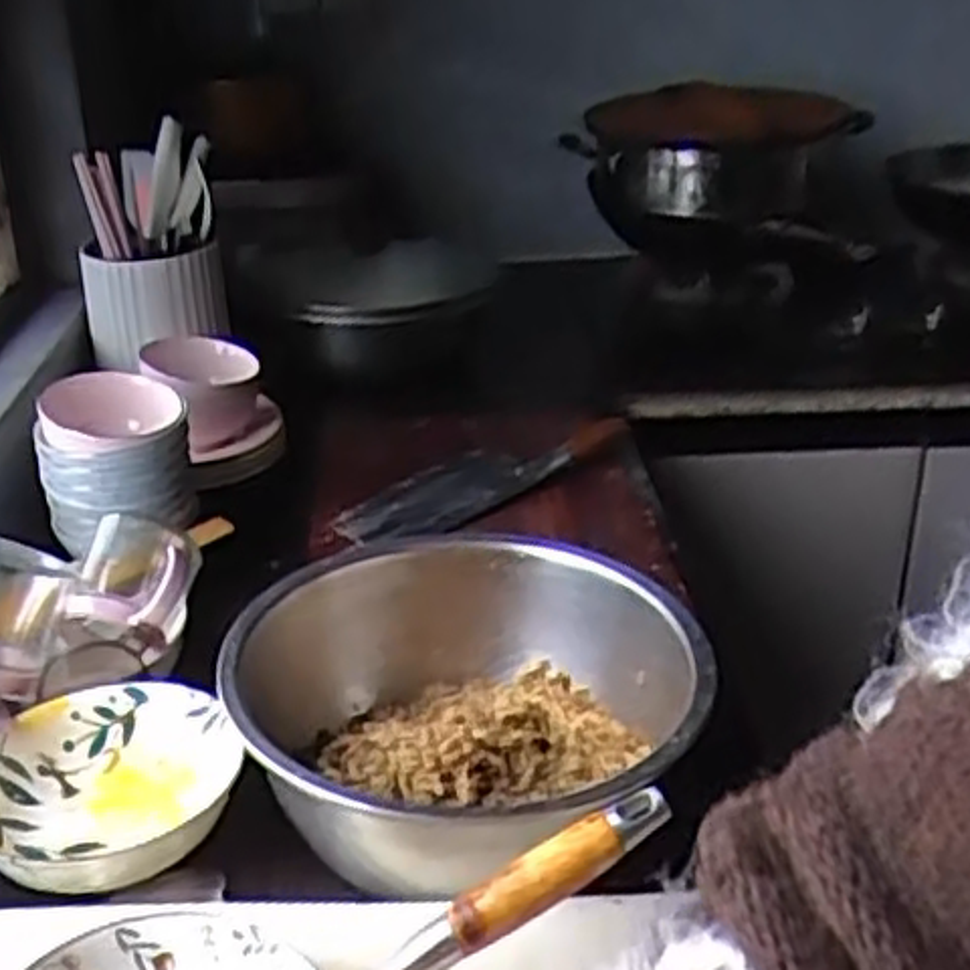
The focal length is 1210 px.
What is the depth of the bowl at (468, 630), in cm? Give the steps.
Opposite edges: (284, 817), (674, 595)
True span ≈ 27.9 cm
Span in pixels = √((674 − 284)² + (817 − 595)²) = 449 px
Distance from the camera = focal length × true span / span in pixels = 1210 × 27.9 / 449 = 75.2 cm
